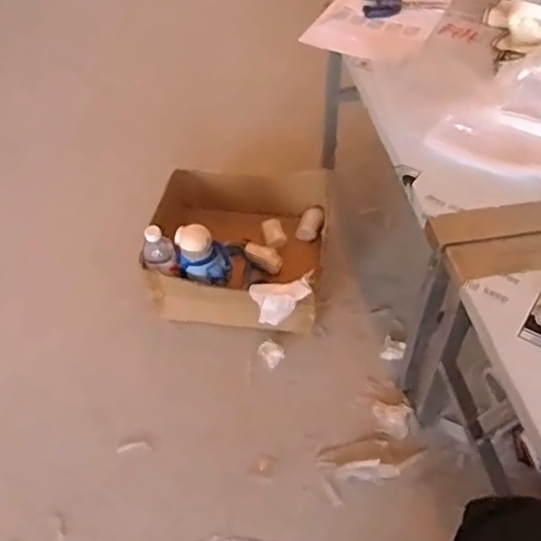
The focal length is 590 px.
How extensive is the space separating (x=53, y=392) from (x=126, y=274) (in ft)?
1.30

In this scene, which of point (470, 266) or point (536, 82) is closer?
point (470, 266)

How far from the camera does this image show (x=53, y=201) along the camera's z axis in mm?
1609

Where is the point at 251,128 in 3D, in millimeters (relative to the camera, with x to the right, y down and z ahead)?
(-60, -430, 1749)

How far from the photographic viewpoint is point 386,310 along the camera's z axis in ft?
4.22

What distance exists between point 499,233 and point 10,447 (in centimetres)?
141.7

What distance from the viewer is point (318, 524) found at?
1.03 meters

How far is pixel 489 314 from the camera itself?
0.76 metres

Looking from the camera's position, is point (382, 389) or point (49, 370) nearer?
point (382, 389)

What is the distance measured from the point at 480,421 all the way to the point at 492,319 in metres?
0.22

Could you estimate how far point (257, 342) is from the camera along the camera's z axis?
1.25 metres

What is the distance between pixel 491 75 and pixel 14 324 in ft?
4.36

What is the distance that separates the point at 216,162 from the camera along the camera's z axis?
1.74 metres

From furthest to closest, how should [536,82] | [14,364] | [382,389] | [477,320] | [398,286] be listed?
1. [14,364]
2. [398,286]
3. [382,389]
4. [536,82]
5. [477,320]

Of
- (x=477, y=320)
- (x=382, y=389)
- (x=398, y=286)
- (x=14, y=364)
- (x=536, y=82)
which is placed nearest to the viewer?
(x=477, y=320)

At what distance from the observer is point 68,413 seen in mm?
1696

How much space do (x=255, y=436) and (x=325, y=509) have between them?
0.620 feet

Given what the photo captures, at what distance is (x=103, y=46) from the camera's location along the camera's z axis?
5.306 feet

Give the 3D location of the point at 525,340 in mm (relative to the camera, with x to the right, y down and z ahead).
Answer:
(309, 83, 734)

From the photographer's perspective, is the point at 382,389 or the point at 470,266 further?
the point at 382,389

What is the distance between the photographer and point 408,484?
1054mm

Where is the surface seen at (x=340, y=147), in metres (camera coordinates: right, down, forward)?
(0.185, -0.335, 1.574)

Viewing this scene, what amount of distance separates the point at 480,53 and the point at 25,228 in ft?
3.94
